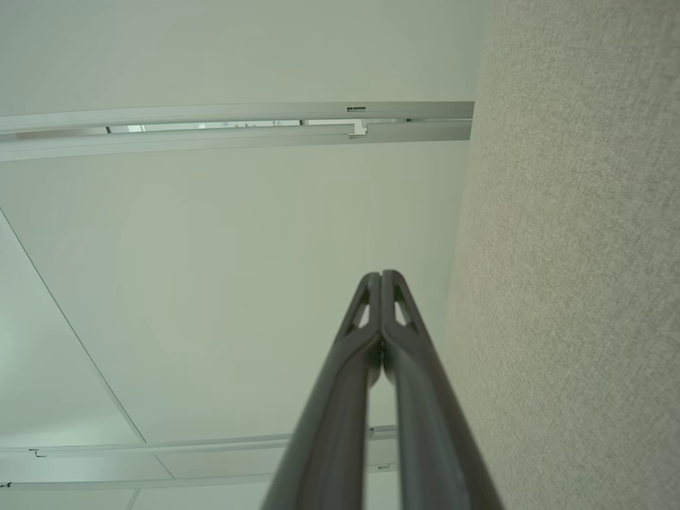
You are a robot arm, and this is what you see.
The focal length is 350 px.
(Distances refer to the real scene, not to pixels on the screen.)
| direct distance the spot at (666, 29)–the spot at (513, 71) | 14.0cm |
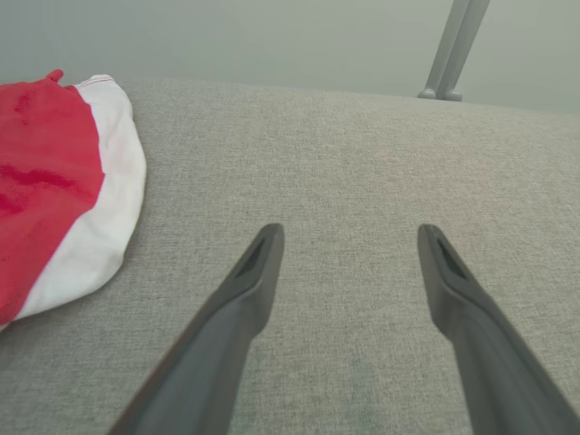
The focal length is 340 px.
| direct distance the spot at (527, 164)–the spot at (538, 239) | 9.2cm |
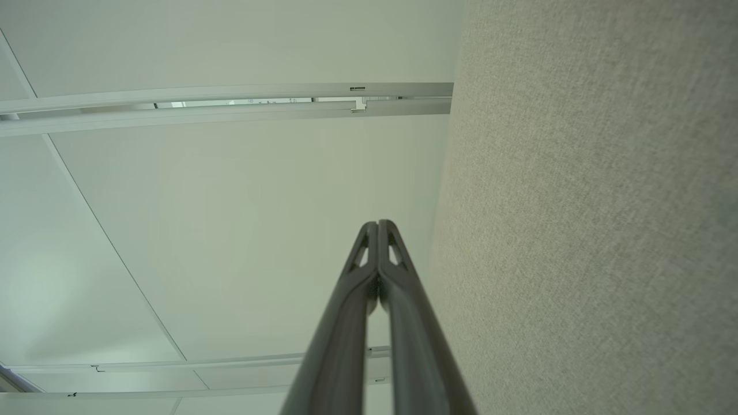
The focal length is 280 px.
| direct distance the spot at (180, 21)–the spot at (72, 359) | 143.5cm |
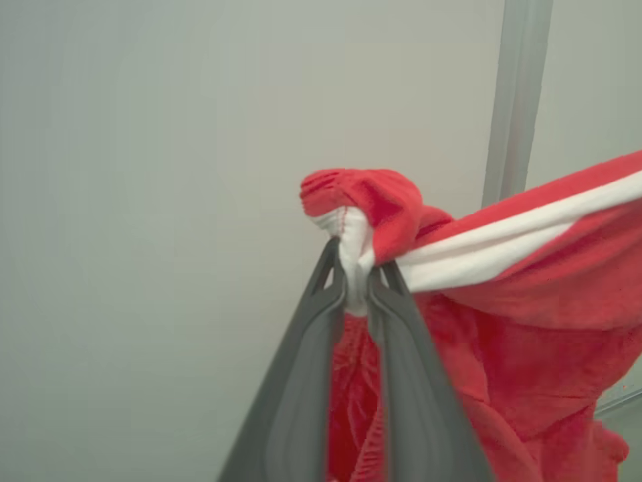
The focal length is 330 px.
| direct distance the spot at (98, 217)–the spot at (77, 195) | 2.5cm |
